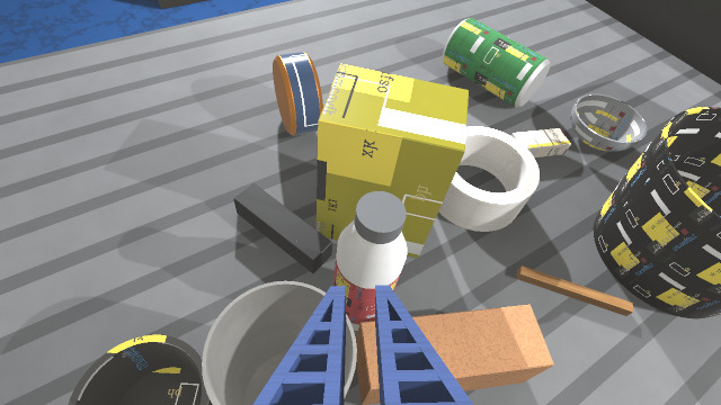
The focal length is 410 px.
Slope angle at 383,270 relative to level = 69°
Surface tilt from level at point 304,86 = 40°
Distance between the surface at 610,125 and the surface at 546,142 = 0.114 meters
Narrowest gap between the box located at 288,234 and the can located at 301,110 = 0.076 meters
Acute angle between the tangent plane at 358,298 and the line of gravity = 0°
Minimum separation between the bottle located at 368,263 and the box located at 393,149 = 0.033 meters
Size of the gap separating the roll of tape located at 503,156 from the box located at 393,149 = 0.008 meters
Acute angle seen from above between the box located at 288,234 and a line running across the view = 38°
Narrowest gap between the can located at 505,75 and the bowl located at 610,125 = 0.050 meters
